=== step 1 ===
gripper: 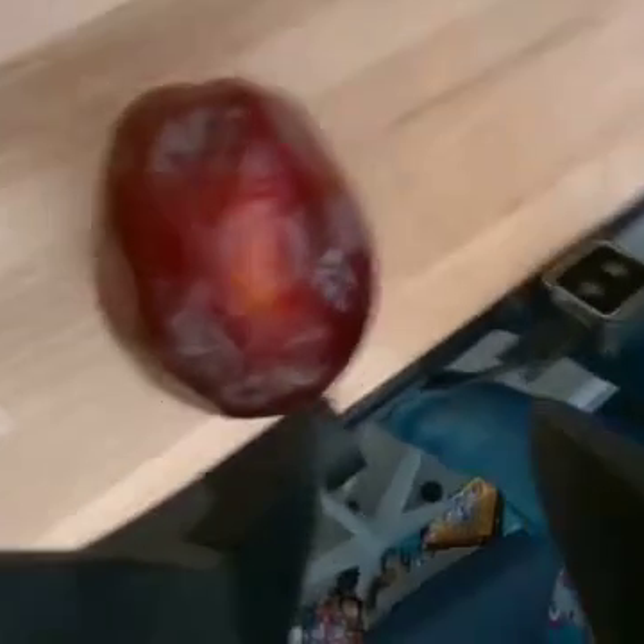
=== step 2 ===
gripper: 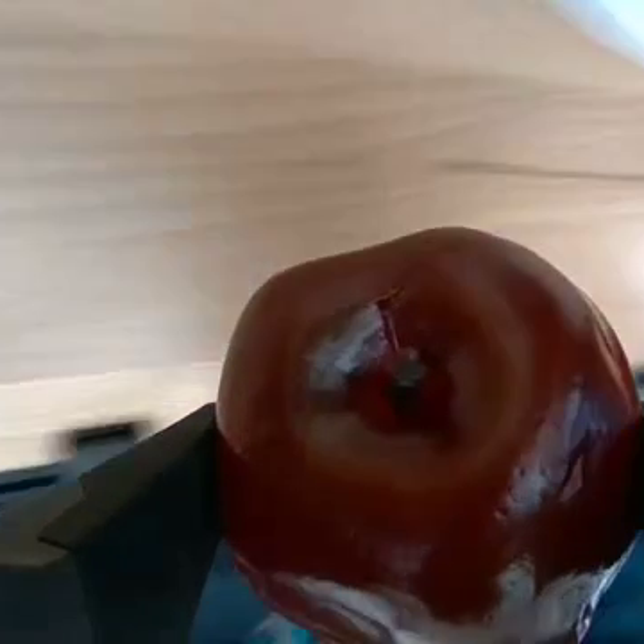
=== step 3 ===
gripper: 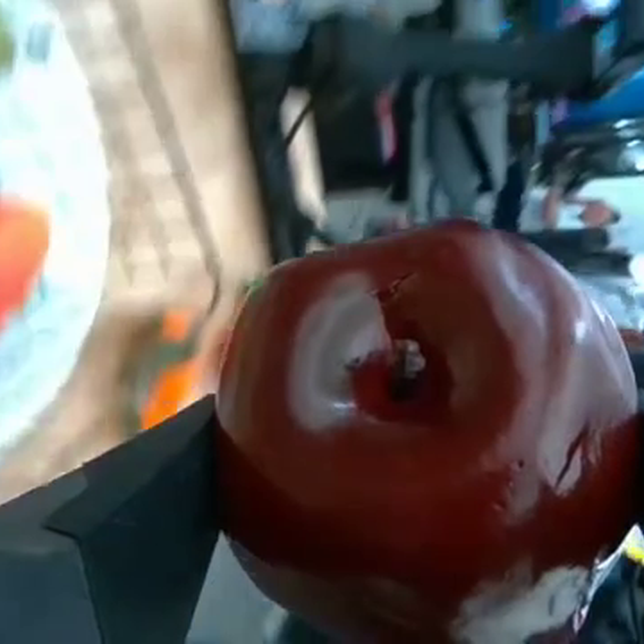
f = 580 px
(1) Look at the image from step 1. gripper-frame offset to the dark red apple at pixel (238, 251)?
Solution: 0.038 m left, 0.028 m up and 0.028 m forward in the hand's frame.
